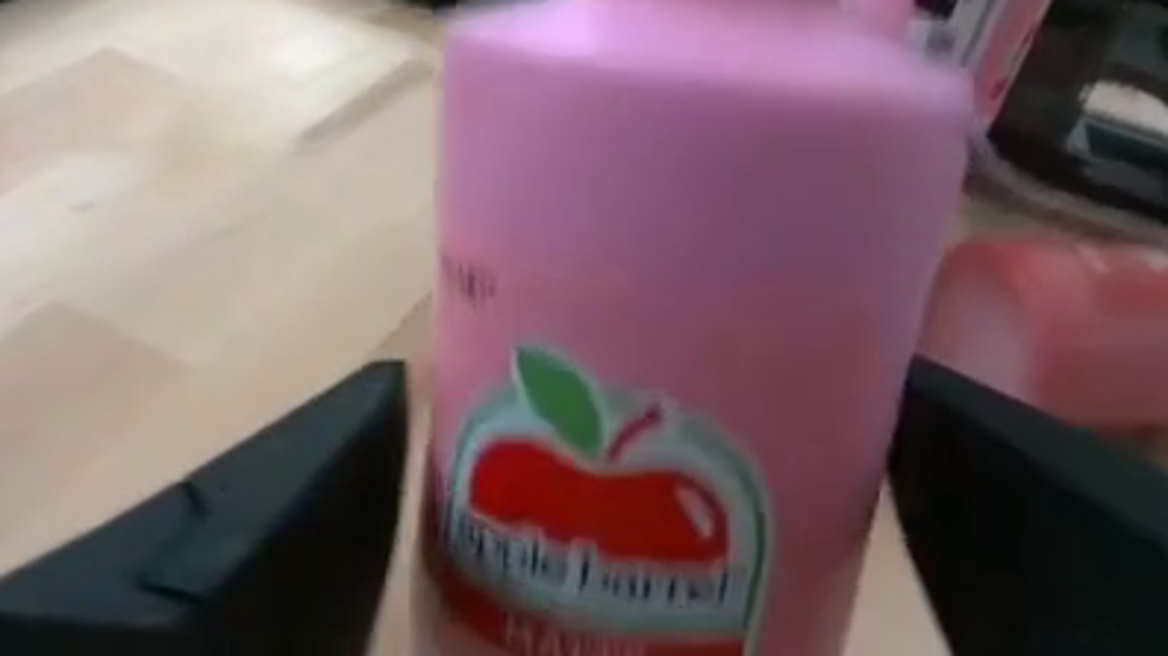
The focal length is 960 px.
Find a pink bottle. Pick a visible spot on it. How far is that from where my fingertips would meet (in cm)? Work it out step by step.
Where the fingertips would meet: at (646, 396), depth ≈ 11.0 cm
Pink bottle: at (669, 283), depth ≈ 7.6 cm
Forward = object depth - fingertip depth = 7.6 - 11.0 = -3.4 cm
Right of the fingertips ≈ -0.1 cm
Down from the fingertips ≈ -1.5 cm
Total distance = √(forward² + right² + down²) = √((-3.4)² + (-0.1)² + (-1.5)²) = 3.7 cm
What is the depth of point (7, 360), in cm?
21.5
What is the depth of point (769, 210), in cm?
7.4
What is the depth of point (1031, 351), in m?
0.230
